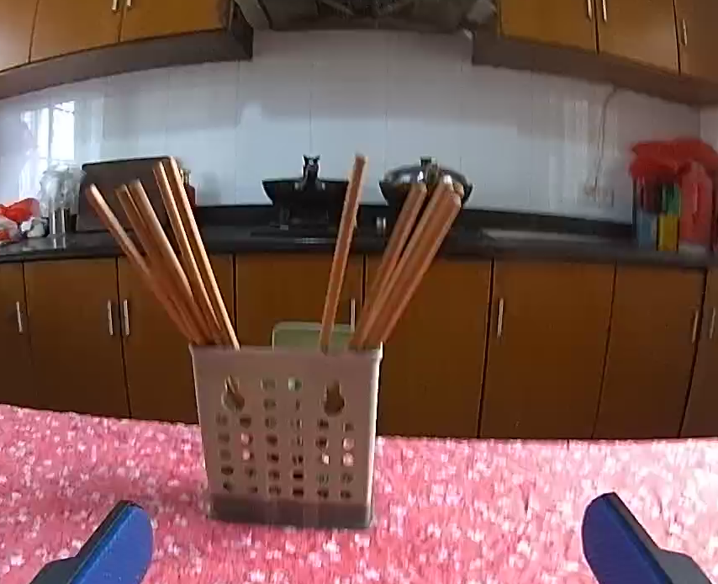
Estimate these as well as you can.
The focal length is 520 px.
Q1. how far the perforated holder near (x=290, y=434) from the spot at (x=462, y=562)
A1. About 0.5 feet.

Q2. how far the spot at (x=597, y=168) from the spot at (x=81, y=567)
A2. About 7.4 feet.

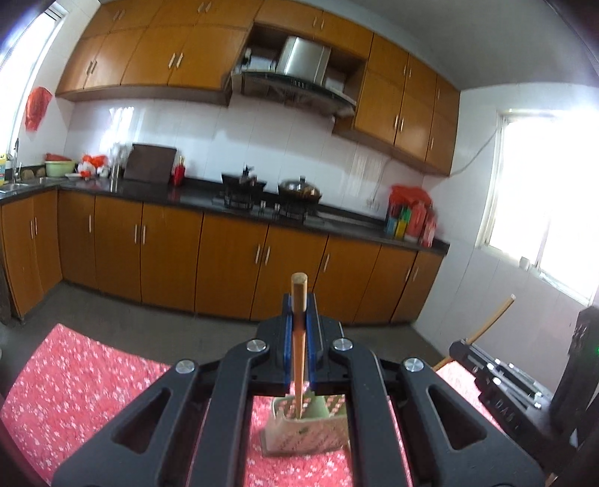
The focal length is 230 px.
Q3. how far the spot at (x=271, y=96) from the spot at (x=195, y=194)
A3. About 3.0 feet.

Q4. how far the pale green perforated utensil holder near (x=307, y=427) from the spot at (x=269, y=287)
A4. About 4.0 feet.

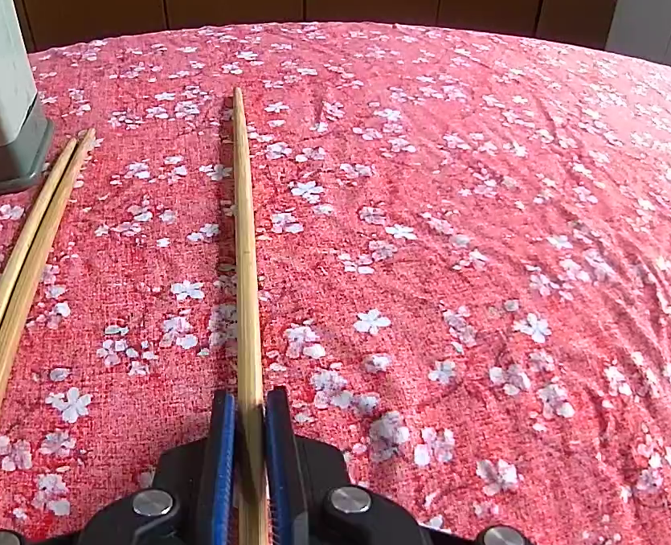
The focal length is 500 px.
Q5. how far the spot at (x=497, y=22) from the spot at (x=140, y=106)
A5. About 4.9 feet.

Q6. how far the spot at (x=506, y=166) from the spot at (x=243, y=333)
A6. About 0.5 feet.

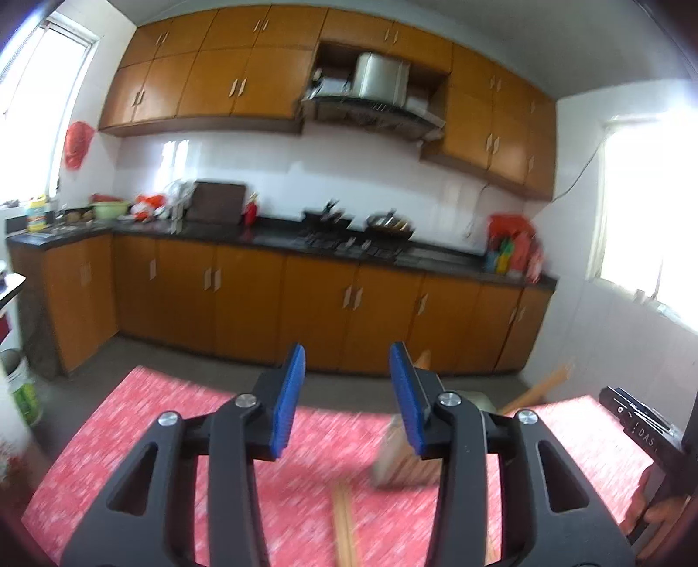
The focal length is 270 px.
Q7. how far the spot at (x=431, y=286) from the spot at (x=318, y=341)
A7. About 2.3 feet.

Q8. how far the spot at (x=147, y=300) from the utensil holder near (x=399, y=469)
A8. About 5.3 feet.

